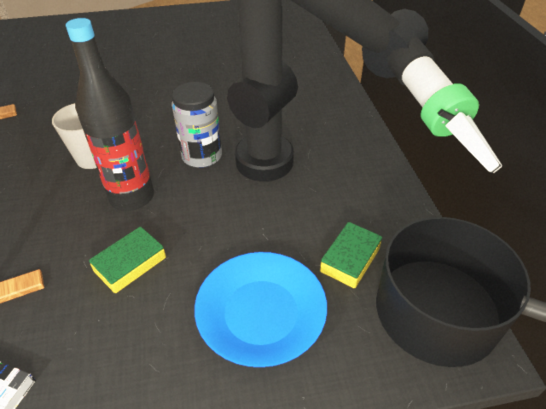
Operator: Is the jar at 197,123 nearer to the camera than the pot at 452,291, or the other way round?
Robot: the pot
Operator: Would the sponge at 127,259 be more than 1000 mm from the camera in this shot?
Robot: no
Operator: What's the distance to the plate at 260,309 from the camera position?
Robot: 638 mm
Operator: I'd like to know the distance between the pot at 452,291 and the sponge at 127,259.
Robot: 462 mm
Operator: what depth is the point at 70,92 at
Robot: 1027 mm
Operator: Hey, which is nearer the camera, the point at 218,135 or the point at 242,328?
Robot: the point at 242,328
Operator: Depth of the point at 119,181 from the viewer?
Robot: 727 mm
